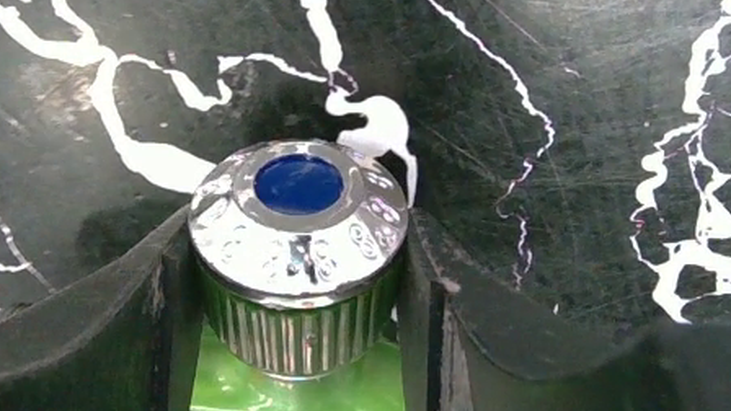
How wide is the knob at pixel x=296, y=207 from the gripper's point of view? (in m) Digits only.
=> 0.033
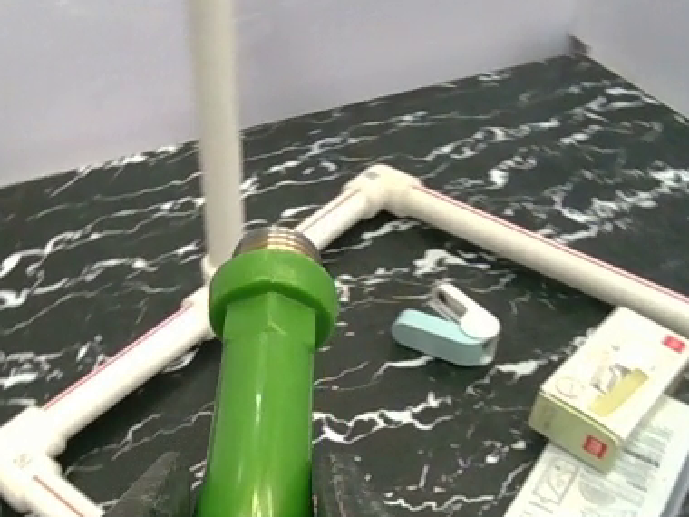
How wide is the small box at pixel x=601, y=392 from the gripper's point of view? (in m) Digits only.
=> 0.054
